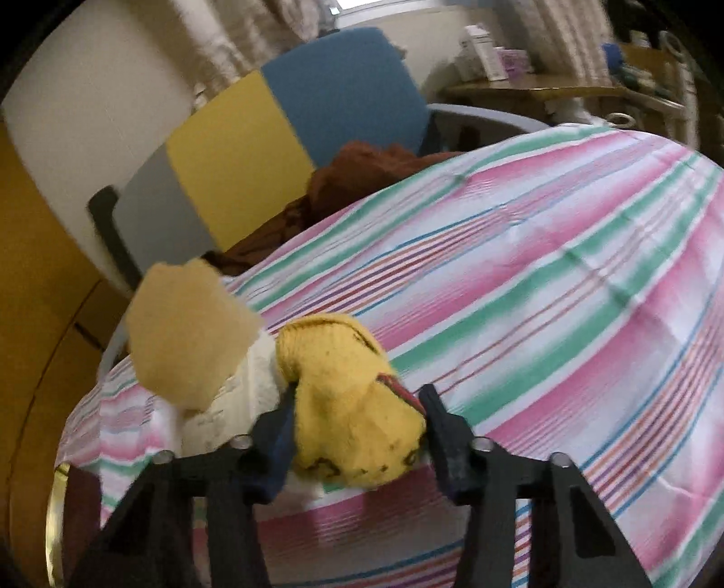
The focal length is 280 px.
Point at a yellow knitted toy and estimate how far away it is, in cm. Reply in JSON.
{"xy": [360, 427], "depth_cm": 8.5}
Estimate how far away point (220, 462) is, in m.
0.065
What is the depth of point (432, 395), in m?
0.104
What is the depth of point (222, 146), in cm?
61.4
